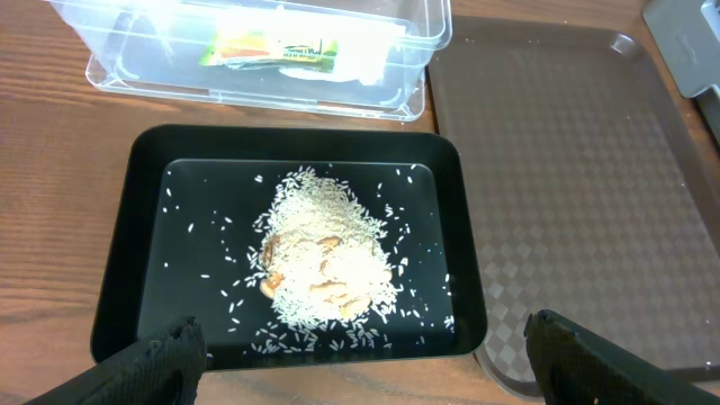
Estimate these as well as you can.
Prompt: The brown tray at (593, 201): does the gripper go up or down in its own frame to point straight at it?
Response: down

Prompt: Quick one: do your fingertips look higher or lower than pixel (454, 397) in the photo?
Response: higher

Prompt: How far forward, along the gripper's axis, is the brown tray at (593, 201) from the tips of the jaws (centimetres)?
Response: 26.5

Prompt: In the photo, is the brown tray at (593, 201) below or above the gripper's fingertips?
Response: above

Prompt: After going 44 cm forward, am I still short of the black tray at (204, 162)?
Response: nope

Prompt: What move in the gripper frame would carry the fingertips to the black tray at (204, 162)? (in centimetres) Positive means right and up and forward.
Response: (-14.2, -3.9, +23.9)

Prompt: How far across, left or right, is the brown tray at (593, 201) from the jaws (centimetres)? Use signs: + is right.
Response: +23.7

